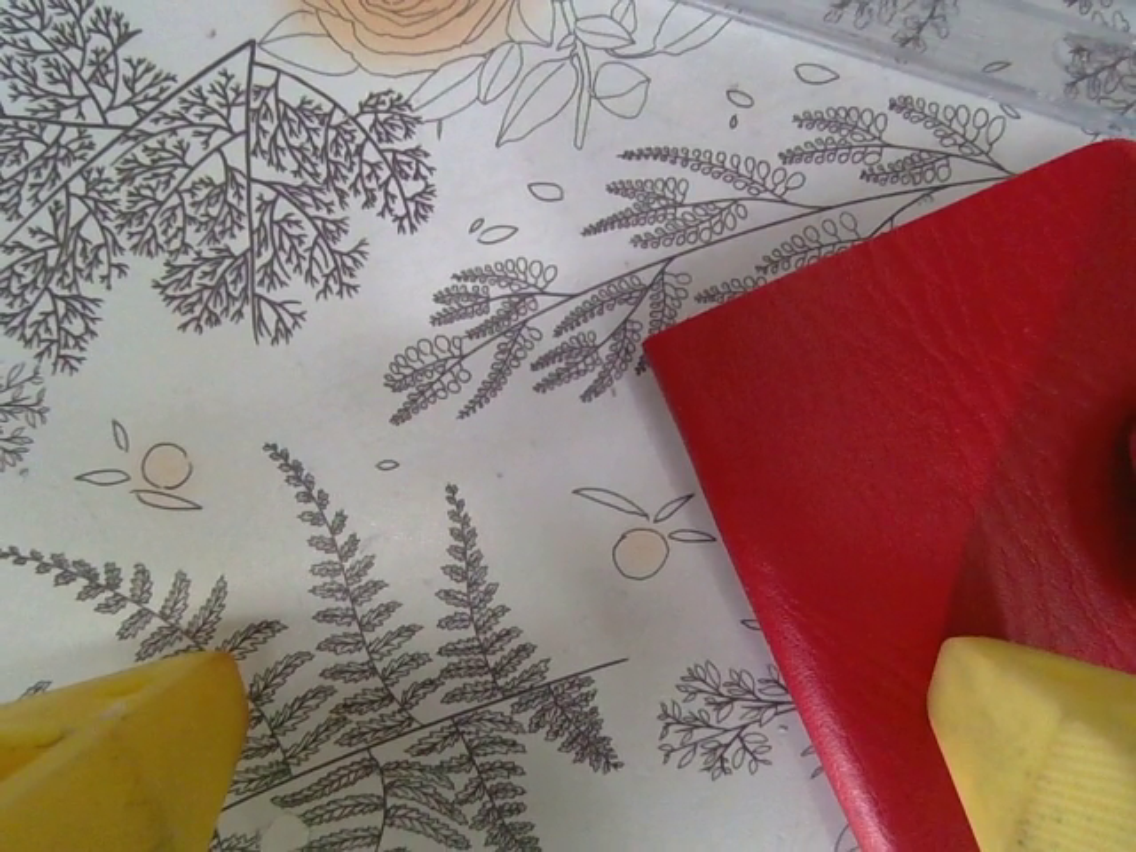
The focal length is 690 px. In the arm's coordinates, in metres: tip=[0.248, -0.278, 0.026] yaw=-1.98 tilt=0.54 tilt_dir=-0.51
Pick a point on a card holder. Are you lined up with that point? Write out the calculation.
Card holder: pixel (886, 462)
Where the gripper would land: (582, 659)
Gap right in the image ≈ 0.042 m
Gap up in the image ≈ 0.028 m
Image right, in the arm's axes = (cos(yaw), sin(yaw)) = (cos(-1.98), sin(-1.98)) = (-0.398, -0.917)
Image up, in the arm's axes = (-sin(yaw), cos(yaw)) = (0.917, -0.398)
Move = gap right * image right + gap up * image up = 0.042 * (-0.398, -0.917) + 0.028 * (0.917, -0.398) = (0.009, -0.050) m
Goal = tip + move = (0.248, -0.278) + (0.009, -0.050) = (0.257, -0.328) m
Length of the move = sqrt(0.009^2 + (-0.050)^2) = 0.051 m
Lined up (within 0.02 m)? 0.051 >= 0.02, so no
